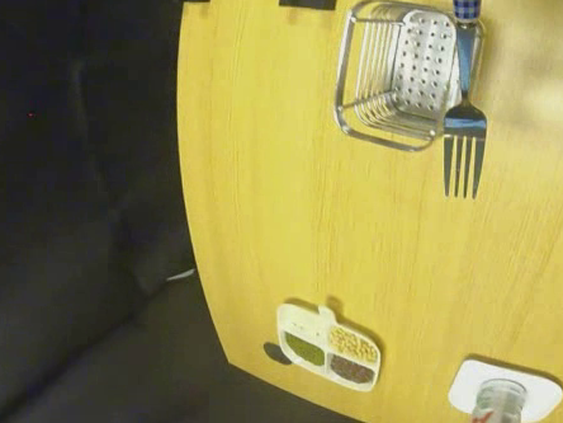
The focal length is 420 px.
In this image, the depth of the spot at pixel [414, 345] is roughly 47 centimetres.
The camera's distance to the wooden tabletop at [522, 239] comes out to 33 centimetres.
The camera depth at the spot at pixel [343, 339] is 51 centimetres.
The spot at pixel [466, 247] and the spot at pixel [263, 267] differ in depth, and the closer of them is the spot at pixel [466, 247].
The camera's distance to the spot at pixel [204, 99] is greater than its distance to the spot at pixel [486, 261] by 11 centimetres.
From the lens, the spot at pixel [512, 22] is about 25 centimetres away.
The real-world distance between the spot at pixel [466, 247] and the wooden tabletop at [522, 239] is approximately 6 centimetres.
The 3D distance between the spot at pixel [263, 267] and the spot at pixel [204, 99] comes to 24 centimetres.
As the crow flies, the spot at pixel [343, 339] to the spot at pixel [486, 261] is 23 centimetres.
